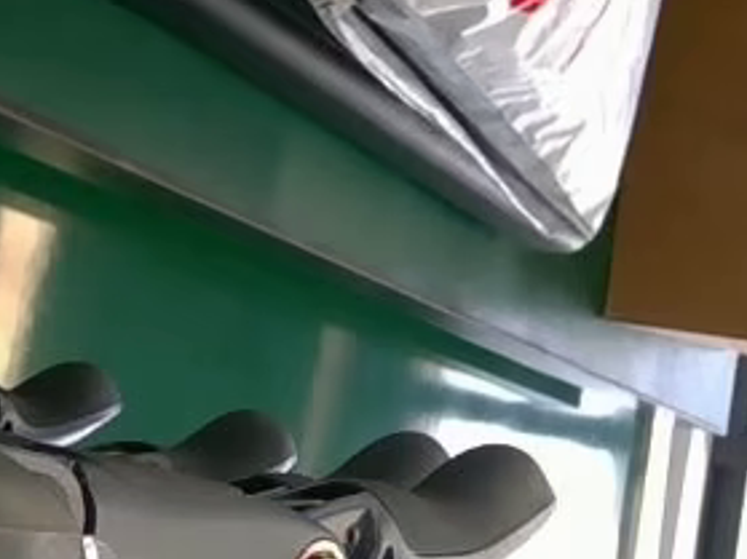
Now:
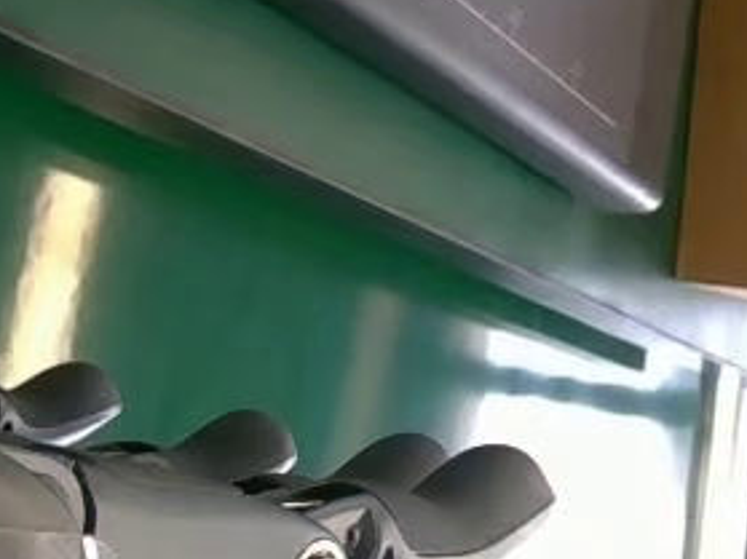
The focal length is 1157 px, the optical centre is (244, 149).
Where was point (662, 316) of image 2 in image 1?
[590, 356]
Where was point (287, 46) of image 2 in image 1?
[194, 78]
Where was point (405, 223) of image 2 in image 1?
[319, 259]
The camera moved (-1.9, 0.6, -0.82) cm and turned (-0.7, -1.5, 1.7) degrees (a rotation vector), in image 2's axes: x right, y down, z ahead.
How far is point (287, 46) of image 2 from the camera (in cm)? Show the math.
Match in image 1: (194, 78)
Lens distortion: small
With the camera's turn undone = (194, 78) rotated by (0.7, 1.5, -1.7) degrees = (222, 65)
Disparity in x = 222 - 287 = -65 px
Pixels from centre = 222 - 244 = -22 px
Depth = (focal length * move right - pixels from centre * move ahead) / disparity = (1157 * (-1.9) - (-22) * (-0.82)) / (-65) = (-2198.3 - 18.04) / (-65) = -2216.34 / (-65) = 34.1 cm
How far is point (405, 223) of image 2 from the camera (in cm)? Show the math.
Match in image 1: (319, 259)
Lens distortion: small
With the camera's turn undone = (319, 259) rotated by (0.7, 1.5, -1.7) degrees = (352, 242)
Disparity in x = 352 - 405 = -53 px
Pixels from centre = 352 - 244 = 108 px
Depth = (focal length * move right - pixels from centre * move ahead) / disparity = (1157 * (-1.9) - 108 * (-0.82)) / (-53) = (-2198.3 - (-88.56)) / (-53) = -2109.74 / (-53) = 39.8 cm
